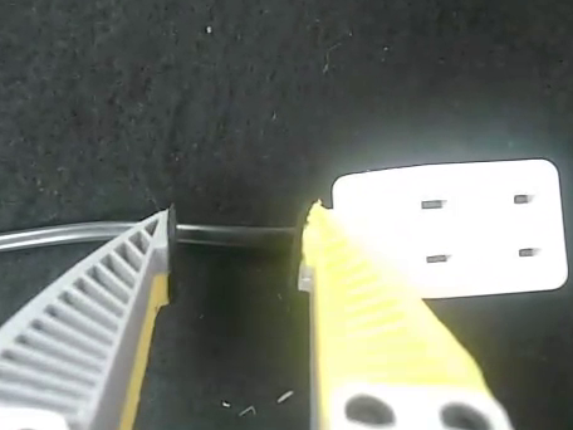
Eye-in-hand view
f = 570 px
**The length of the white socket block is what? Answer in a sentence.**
The longest visible dimension of the white socket block is 42 mm.

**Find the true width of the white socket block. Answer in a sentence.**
For the white socket block, the width is 29 mm.

